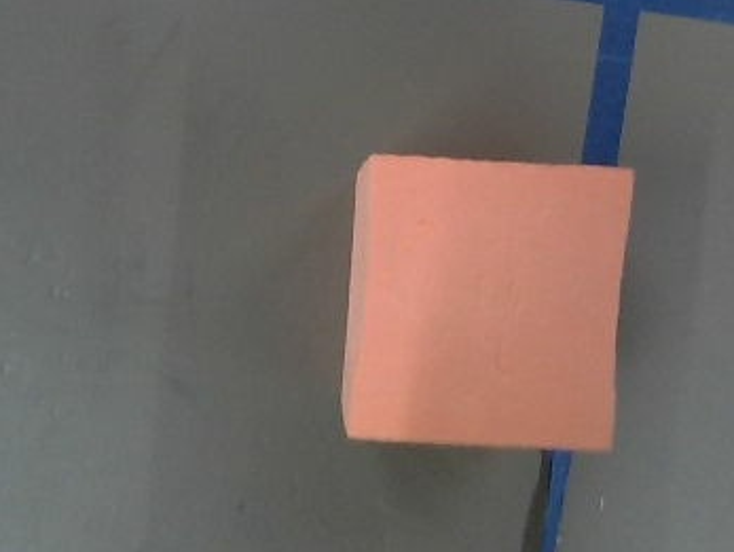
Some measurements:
Query: is the surface at (3, 37) further away than 40 centimeters from cam
Reply YES or NO.
Result: NO
Query: is the surface at (705, 445) further away than 60 centimeters from cam
Reply YES or NO.
Result: NO
Query: is the surface at (656, 462) further away than 58 centimeters from cam
Reply YES or NO.
Result: NO
Query: is the surface at (108, 489) further away than 34 centimeters from cam
Reply YES or NO.
Result: NO
Query: is the surface at (540, 381) further away than 30 centimeters from cam
Reply YES or NO.
Result: NO
Query: is the surface at (690, 225) further away than 10 centimeters from cam
Reply YES or NO.
Result: YES
Query: How much distance separates the camera from the surface at (608, 77) (cm)?
Result: Approx. 27.4 centimeters
